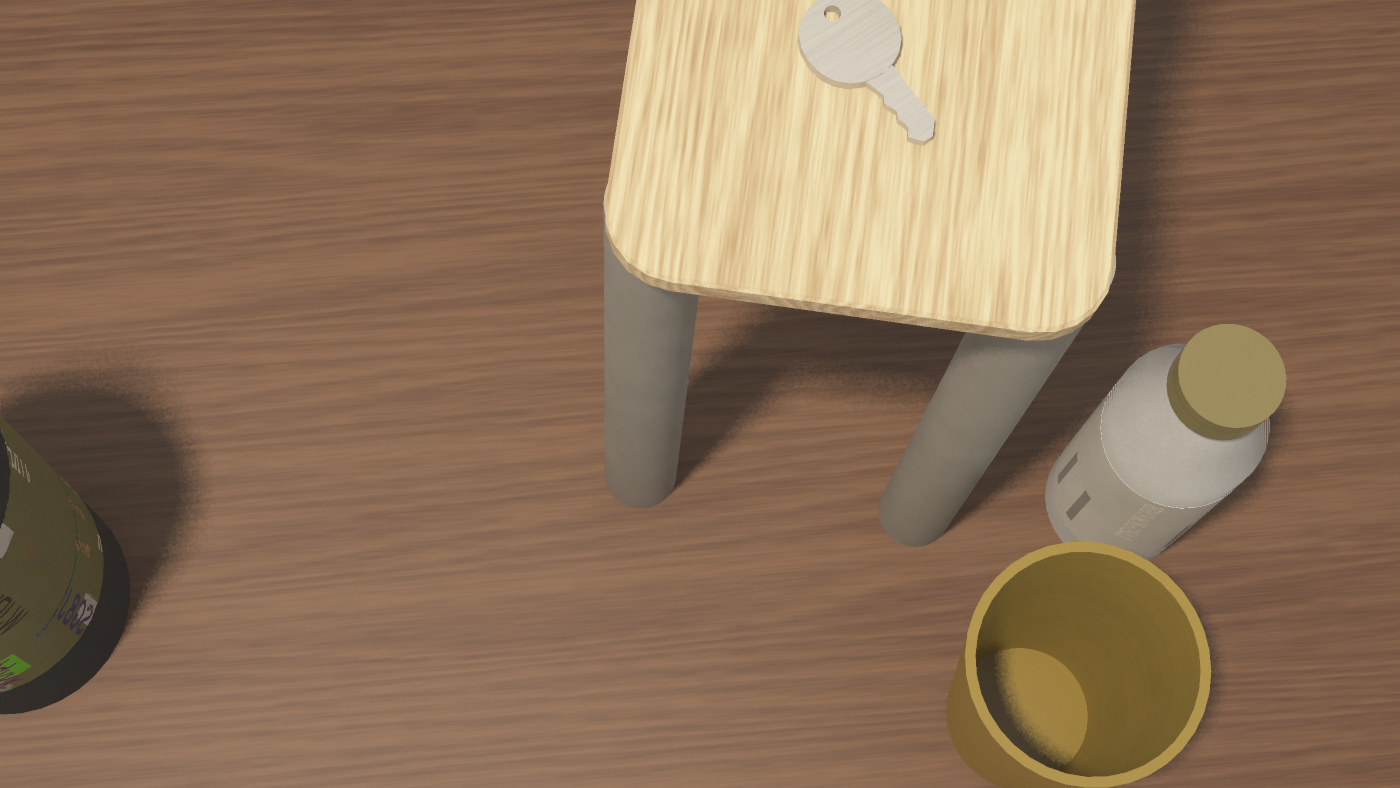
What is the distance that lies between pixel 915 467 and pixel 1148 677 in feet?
0.31

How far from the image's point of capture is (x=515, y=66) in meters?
0.77

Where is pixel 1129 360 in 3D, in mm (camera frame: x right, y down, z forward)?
(149, -12, 751)

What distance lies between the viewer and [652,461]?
2.197ft

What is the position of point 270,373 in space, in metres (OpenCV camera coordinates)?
(-0.146, -0.007, 0.737)

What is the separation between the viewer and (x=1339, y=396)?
75.0 cm

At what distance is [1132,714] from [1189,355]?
0.13 m

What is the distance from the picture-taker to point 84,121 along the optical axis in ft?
2.49

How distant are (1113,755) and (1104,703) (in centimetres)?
3.8

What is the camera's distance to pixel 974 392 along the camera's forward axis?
56.4cm

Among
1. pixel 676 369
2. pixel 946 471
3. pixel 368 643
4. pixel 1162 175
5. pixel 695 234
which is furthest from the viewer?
pixel 1162 175

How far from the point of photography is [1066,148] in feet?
1.64

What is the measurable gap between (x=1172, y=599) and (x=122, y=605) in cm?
33.3

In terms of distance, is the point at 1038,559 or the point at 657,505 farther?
the point at 657,505

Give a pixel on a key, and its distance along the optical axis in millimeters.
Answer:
(863, 57), 500 millimeters

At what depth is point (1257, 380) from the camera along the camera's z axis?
0.60 m

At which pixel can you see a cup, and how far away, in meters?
(1078, 671), 0.709 meters

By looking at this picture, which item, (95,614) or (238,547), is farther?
(238,547)

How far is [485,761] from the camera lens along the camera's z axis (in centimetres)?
70.3
